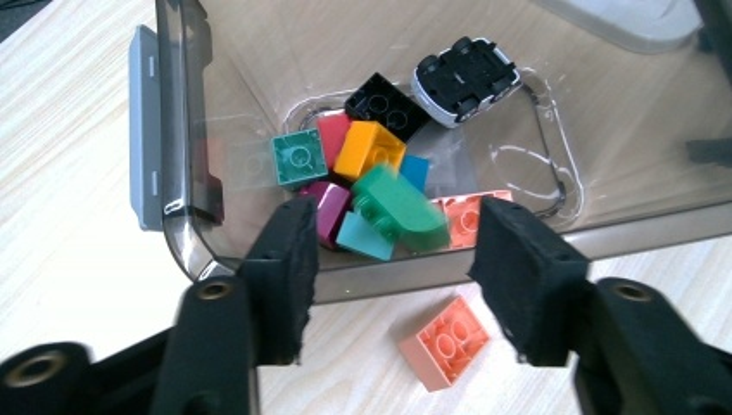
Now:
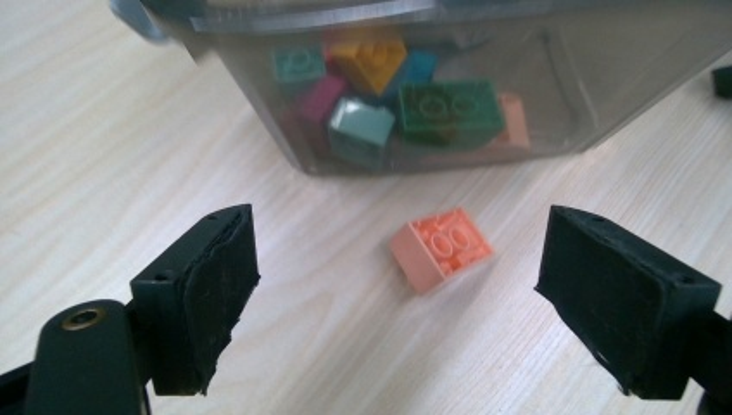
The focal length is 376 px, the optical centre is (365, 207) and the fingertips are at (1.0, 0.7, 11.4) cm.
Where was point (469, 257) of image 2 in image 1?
[468, 348]
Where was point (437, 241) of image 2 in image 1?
[442, 343]
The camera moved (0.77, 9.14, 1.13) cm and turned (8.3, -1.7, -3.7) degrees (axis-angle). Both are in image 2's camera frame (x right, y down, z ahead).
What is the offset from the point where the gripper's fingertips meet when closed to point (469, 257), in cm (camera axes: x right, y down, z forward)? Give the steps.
Match in image 1: (468, 348)
Lens distortion: small
Corrected for the turn = (468, 348) rotated by (-8.3, 1.7, 3.7) degrees = (476, 423)
Shift in y = 423 - 257 = 166 px
Pixels from centre = 423 - 207 = 216 px
Depth = (focal length * move down - pixels from centre * move ahead) / shift = (376 * 9.14 - 216 * 1.13) / 166 = (3436.64 - 244.08) / 166 = 3192.56 / 166 = 19.2 cm
Right of the camera = (x - centre x) * depth / focal length = (469 - 365) * 19.2 / 376 = 5.3 cm
Down from the camera = (y - centre y) * depth / focal length = (257 - 207) * 19.2 / 376 = 2.6 cm
Offset = (right, down, depth) - fingertips = (5.3, 2.6, 19.2) - (1.0, 0.7, 11.4) = (4.3, 1.9, 7.8) cm
Between the fingers? no
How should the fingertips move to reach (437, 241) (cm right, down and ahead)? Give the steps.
Match in image 1: (442, 343)
Lens distortion: small
Corrected for the turn = (442, 343) rotated by (-8.3, 1.7, 3.7) degrees = (448, 415)
Shift in y = 415 - 241 = 174 px
Pixels from centre = 415 - 207 = 208 px
Depth = (focal length * move down - pixels from centre * move ahead) / shift = (376 * 9.14 - 208 * 1.13) / 174 = (3436.64 - 235.04) / 174 = 3201.6 / 174 = 18.4 cm
Right of the camera = (x - centre x) * depth / focal length = (437 - 365) * 18.4 / 376 = 3.5 cm
Down from the camera = (y - centre y) * depth / focal length = (241 - 207) * 18.4 / 376 = 1.7 cm
Offset = (right, down, depth) - fingertips = (3.5, 1.7, 18.4) - (1.0, 0.7, 11.4) = (2.5, 1.0, 7.0) cm
Between the fingers? no
